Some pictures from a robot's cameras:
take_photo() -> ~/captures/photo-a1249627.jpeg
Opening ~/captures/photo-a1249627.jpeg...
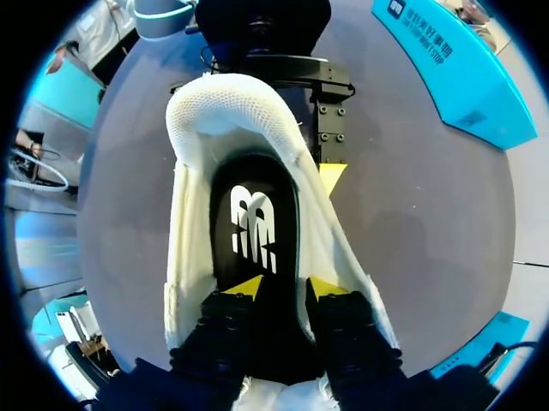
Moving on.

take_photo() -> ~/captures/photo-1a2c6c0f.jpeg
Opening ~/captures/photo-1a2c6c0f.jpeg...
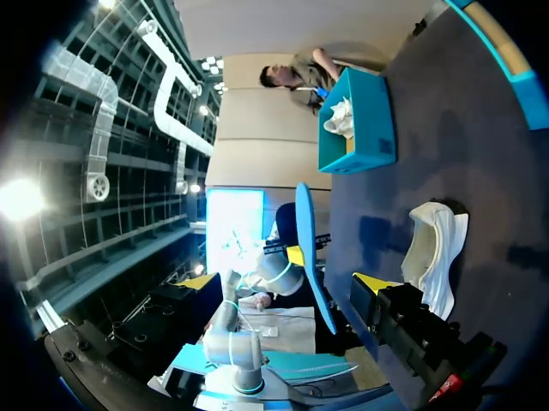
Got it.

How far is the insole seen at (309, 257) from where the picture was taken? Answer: 23.5 cm.
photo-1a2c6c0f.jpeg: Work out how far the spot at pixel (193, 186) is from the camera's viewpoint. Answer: About 588.5 cm.
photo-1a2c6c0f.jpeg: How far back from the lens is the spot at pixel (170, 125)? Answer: 355.7 cm or so.
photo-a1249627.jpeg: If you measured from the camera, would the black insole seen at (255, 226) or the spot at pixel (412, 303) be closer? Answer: Looks like the black insole seen at (255, 226).
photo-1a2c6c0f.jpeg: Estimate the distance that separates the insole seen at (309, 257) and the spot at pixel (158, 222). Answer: That's roughly 614.5 cm.
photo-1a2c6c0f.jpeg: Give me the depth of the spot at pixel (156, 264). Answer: Roughly 426.6 cm from the viewpoint.
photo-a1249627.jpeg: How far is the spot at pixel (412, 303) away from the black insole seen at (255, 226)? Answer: Best guess: 19.4 cm.
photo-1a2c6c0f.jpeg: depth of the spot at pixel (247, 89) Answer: Roughly 206.9 cm.
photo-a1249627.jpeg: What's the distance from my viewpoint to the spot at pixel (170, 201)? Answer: About 16.1 cm.
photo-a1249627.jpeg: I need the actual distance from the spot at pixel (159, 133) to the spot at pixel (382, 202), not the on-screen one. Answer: 26.4 cm or so.
